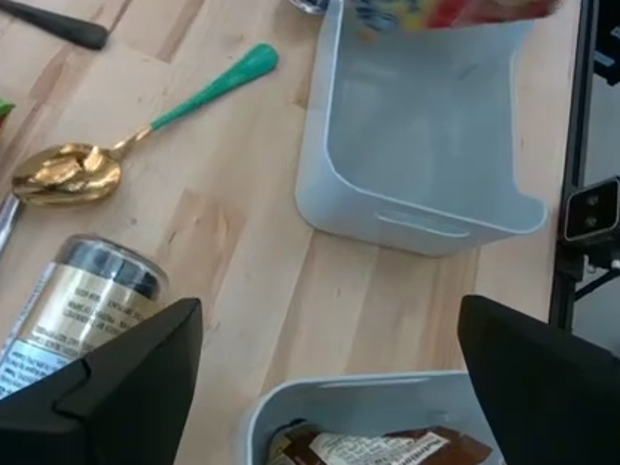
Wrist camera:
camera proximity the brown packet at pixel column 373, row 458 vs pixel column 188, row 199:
The brown packet at pixel column 373, row 458
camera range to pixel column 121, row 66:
311 millimeters
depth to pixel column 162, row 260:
282 millimeters
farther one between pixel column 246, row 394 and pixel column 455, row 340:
Pixel column 455, row 340
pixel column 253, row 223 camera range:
307 millimeters
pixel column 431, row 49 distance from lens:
343 millimeters
